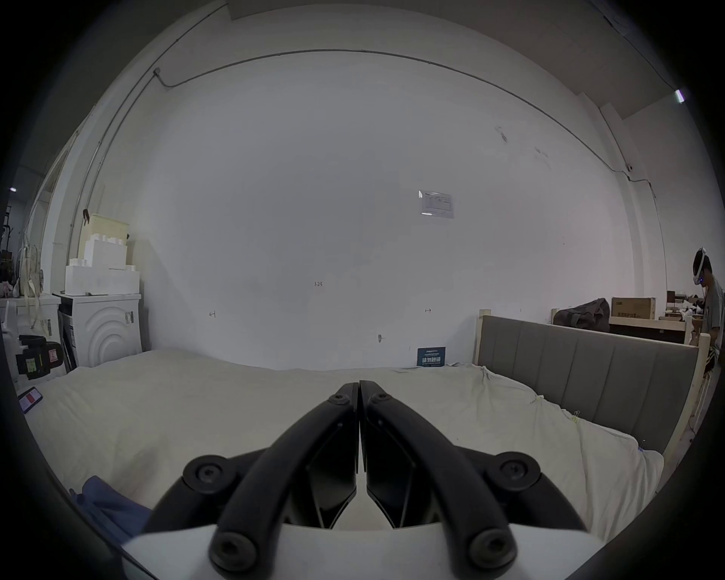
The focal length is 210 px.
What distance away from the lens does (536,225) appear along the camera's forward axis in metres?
1.26

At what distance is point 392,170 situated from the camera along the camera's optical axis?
45.61 inches

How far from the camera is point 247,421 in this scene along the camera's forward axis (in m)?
0.52

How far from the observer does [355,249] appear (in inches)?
44.75

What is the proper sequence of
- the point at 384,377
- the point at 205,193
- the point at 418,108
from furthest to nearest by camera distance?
the point at 418,108, the point at 205,193, the point at 384,377

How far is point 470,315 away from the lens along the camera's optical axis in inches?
46.96

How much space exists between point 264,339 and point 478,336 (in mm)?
1216

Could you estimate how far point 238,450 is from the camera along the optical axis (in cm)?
38.3

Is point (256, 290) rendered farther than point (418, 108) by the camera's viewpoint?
No

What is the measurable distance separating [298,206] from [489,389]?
130.3 centimetres

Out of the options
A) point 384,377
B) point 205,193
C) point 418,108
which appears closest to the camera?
point 384,377

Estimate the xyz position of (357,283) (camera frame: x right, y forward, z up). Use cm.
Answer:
(-3.1, 113.5, 3.6)

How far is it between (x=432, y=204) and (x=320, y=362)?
1.12m

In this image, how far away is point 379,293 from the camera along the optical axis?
3.755ft

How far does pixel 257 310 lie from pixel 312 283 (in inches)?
13.57

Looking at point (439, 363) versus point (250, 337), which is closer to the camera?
point (250, 337)

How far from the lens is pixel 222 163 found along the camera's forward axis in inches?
41.71

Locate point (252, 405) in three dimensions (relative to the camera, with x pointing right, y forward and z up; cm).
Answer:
(-38.9, 62.0, -40.4)

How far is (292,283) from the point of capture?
110.4cm

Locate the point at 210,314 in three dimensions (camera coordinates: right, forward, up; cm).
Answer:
(-89.4, 105.6, -14.0)

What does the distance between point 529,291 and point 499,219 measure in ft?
1.84

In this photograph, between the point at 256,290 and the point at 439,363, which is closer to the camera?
the point at 256,290

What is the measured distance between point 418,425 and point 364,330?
1.08 meters
